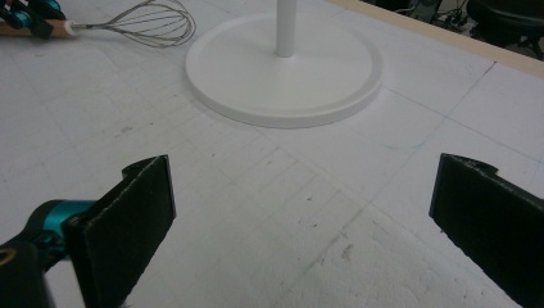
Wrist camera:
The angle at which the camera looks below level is 49°.
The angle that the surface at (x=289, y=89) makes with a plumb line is 89°.
